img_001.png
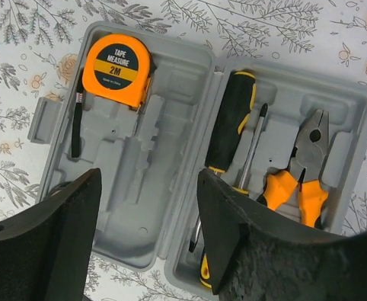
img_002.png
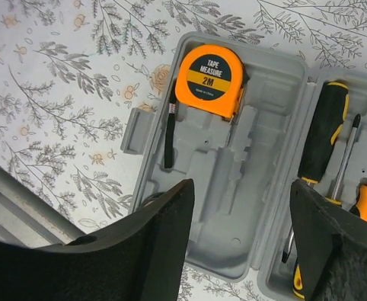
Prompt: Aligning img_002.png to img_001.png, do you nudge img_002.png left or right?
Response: left

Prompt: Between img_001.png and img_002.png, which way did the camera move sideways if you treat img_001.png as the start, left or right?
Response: left

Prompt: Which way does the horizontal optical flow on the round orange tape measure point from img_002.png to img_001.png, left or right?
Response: left

